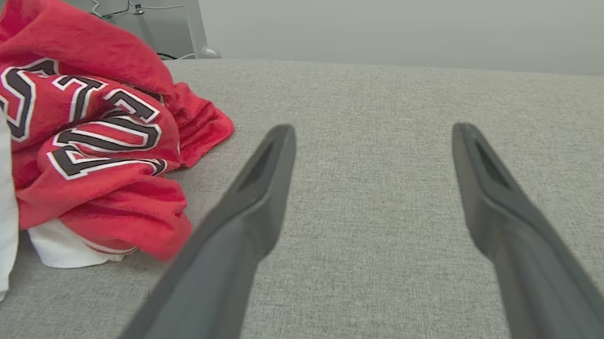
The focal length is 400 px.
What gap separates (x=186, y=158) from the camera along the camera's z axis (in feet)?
1.050

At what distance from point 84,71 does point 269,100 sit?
0.163m

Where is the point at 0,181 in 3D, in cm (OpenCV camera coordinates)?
(-16.7, 0.6, 24.3)

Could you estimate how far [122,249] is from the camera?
24.8 cm

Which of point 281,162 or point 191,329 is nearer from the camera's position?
point 191,329

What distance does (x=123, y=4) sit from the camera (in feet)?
5.385

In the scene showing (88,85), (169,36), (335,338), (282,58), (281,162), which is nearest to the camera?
(281,162)

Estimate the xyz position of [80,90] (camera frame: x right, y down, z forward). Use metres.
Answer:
(-0.126, -0.046, 0.239)

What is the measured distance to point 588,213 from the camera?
25.3 centimetres

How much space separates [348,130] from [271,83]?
0.397 feet

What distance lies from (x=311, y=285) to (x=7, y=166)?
0.598 feet

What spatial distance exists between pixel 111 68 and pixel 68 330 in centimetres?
15.2

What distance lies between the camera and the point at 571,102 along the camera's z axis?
0.353m

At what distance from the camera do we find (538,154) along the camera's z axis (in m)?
0.298

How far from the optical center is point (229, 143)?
339mm

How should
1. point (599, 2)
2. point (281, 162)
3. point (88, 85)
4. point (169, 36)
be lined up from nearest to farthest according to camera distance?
point (281, 162)
point (88, 85)
point (599, 2)
point (169, 36)

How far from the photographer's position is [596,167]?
0.282m

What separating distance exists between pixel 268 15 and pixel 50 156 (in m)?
0.511

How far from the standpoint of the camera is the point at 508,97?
36.7 cm

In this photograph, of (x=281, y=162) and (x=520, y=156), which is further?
(x=520, y=156)

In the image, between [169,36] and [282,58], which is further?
[169,36]

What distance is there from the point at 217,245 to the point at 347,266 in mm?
184

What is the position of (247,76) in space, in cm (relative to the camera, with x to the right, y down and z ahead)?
(-5.8, -10.1, 43.2)
